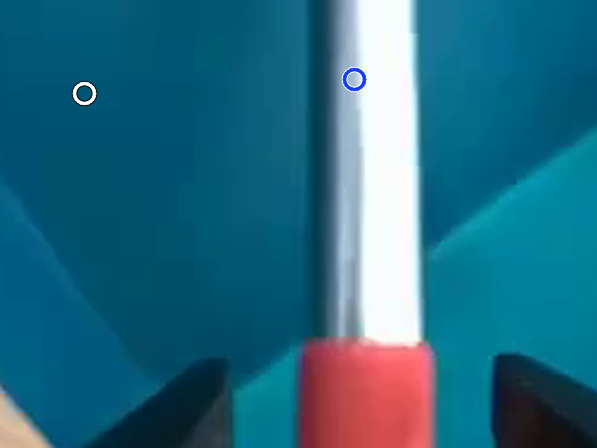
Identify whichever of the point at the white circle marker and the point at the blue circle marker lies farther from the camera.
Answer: point at the white circle marker
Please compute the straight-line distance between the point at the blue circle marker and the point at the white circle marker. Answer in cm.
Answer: 6.5
